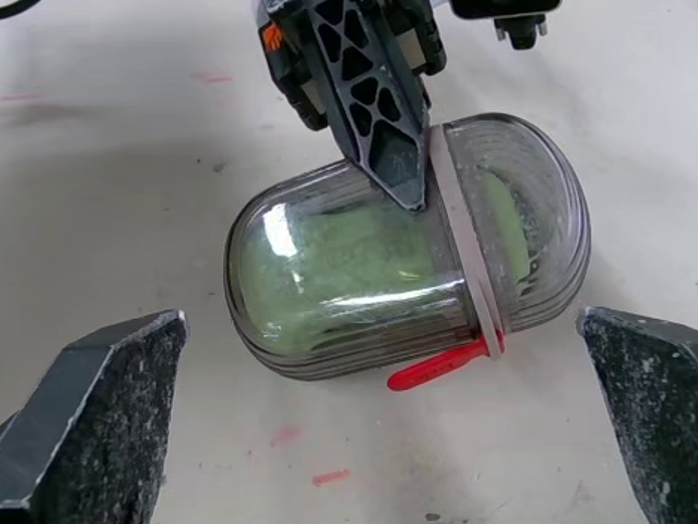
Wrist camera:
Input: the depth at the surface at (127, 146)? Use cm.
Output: Approximately 27.6 cm.
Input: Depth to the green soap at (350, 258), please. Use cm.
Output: Approximately 17.3 cm.
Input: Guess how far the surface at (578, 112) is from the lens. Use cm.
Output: Approximately 32.5 cm.
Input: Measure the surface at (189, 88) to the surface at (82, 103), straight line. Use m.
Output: Approximately 0.055 m.
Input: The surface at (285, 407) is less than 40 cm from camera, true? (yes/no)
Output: Yes.
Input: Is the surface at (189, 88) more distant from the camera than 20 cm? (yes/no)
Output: Yes.
